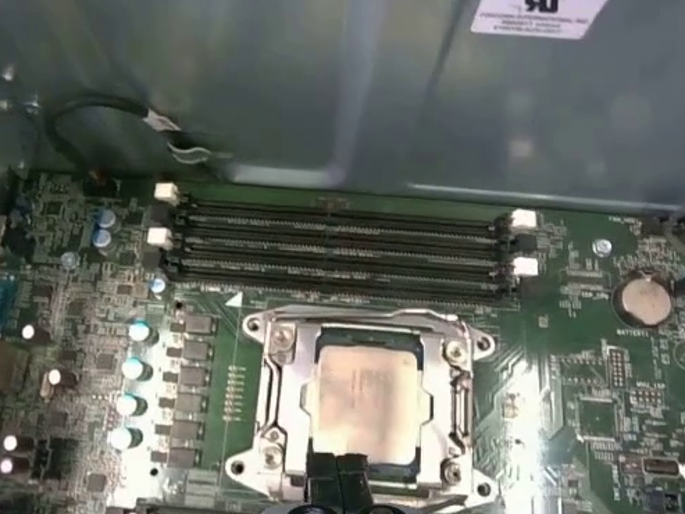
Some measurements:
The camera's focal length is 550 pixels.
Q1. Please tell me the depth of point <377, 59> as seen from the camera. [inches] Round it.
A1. I'd estimate 7 inches.

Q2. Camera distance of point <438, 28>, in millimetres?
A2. Somewhere near 153 millimetres.

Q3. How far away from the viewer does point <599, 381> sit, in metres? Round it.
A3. Point <599, 381> sits about 0.23 metres away.

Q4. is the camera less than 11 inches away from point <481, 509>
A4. yes

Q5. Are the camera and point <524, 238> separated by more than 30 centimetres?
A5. no

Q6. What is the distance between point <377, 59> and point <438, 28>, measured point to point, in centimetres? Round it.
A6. The distance is about 2 centimetres.

